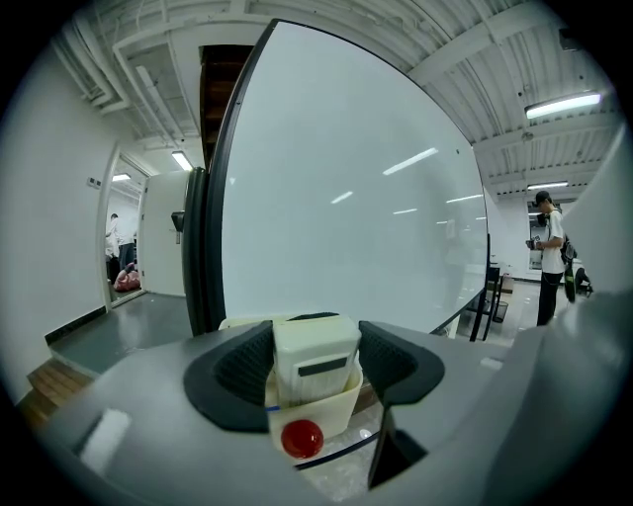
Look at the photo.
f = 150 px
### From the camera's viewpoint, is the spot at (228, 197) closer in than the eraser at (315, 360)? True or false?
false

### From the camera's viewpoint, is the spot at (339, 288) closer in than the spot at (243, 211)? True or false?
false

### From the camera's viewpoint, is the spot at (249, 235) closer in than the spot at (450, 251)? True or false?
true

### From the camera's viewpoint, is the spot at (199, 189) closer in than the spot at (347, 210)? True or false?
true

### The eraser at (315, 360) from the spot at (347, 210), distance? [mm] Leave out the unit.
181

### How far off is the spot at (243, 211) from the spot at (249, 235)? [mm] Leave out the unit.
28

